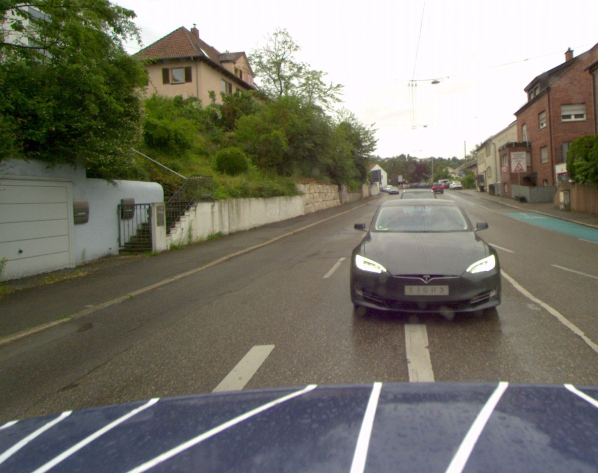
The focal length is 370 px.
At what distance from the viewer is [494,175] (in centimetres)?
3984

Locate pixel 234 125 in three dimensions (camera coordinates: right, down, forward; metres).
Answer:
(-4.09, -7.61, 26.37)

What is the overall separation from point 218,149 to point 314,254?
43.7 ft

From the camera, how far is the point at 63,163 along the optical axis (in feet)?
33.7

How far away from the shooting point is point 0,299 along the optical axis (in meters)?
7.97

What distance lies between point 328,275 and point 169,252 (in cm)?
631

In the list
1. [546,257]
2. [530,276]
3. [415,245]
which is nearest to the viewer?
[415,245]

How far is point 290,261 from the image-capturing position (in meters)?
10.3

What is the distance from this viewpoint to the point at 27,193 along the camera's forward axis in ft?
31.6

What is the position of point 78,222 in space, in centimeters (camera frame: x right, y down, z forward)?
(-537, -44, 1091)

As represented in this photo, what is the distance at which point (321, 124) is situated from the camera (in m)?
29.0

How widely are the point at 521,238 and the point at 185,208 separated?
37.0ft

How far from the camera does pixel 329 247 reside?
11891 millimetres

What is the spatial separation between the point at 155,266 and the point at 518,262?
893 centimetres

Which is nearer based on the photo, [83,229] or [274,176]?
[83,229]

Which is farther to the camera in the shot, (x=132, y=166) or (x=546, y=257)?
(x=132, y=166)

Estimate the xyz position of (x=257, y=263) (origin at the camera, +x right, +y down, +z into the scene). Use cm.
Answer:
(-94, 67, 1030)

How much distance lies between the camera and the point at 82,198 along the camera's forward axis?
11087 mm

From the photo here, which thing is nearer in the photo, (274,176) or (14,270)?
(14,270)

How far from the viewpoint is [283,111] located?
2334 centimetres

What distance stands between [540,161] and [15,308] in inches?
1282

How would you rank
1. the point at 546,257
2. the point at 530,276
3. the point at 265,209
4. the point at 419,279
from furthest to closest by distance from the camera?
1. the point at 265,209
2. the point at 546,257
3. the point at 530,276
4. the point at 419,279

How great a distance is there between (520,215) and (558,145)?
10.7 metres
